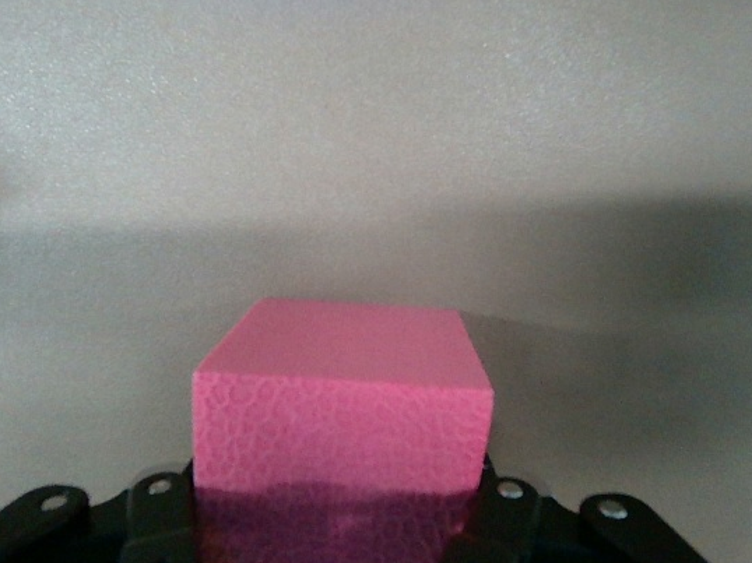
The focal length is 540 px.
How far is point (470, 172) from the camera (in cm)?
15.6
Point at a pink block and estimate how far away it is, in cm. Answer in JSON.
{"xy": [343, 414], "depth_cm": 10.9}
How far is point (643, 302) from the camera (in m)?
0.161
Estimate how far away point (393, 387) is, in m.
0.108
